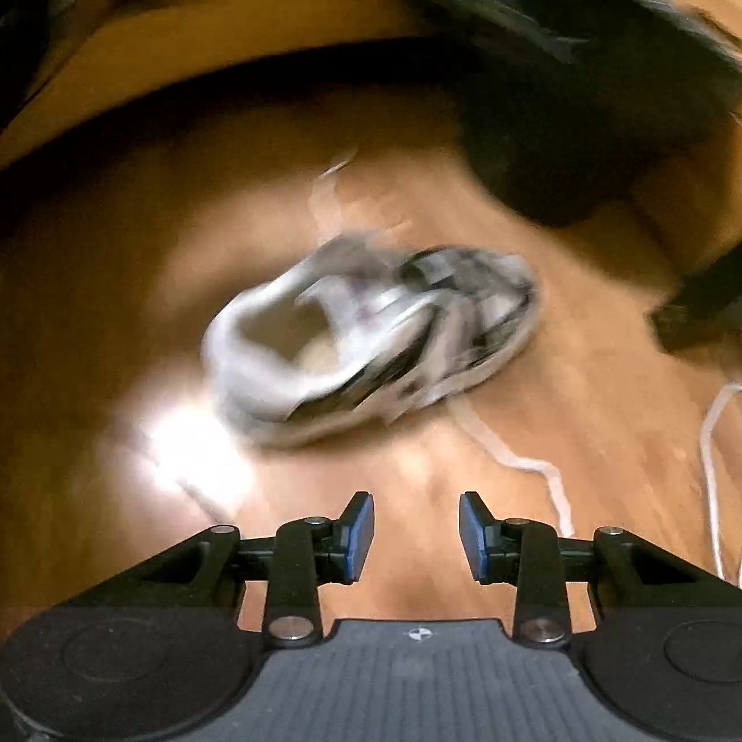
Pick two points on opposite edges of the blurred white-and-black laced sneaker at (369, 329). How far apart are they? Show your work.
Physical size ≈ 13.2 cm
Endpoints: (332, 238), (404, 415)
Size in the image = √((404 - 332)² + (415 - 238)²) = 191 px
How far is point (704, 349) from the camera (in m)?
0.46
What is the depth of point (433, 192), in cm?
43.1
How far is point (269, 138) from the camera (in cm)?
41.2
